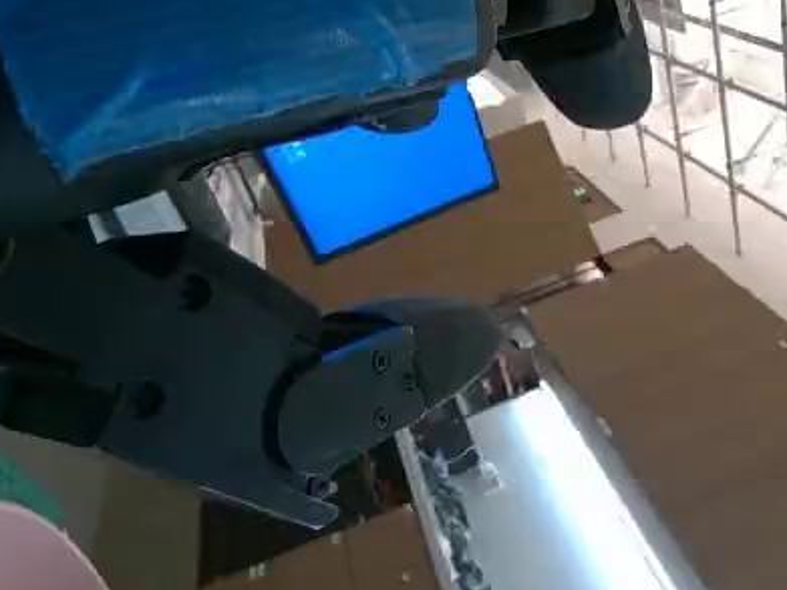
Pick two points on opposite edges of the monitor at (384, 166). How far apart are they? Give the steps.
Real span ≈ 36.3 cm
Edges: (289, 207), (480, 126)
Span in pixels = √((480 − 289)² + (207 − 126)²) = 207 px
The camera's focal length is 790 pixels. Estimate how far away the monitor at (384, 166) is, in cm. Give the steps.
Depth = focal length × real span ÷ span in pixels = 790 × 36.3 ÷ 207 = 138.5 cm
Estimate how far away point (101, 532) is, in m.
2.181
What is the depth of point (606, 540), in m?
2.875
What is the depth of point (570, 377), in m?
3.327
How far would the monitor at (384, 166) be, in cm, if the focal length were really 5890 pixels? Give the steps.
Depth = focal length × real span ÷ span in pixels = 5890 × 36.3 ÷ 207 = 1032.9 cm
